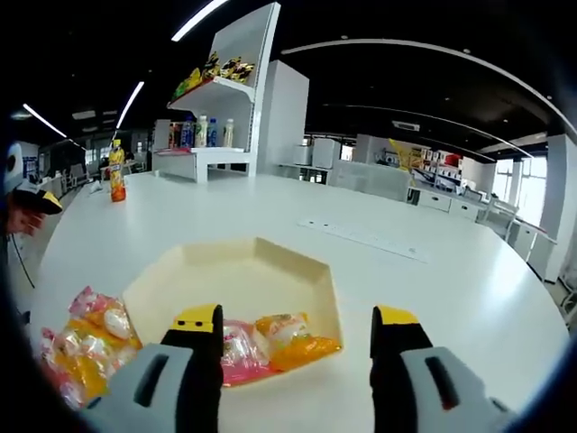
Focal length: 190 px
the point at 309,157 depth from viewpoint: 261.1 centimeters
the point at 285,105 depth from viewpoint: 270.5 centimeters
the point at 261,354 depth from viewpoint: 10.2 centimeters
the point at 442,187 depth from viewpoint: 555.9 centimeters
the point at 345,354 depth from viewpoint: 13.1 centimeters
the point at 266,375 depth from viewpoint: 8.5 centimeters
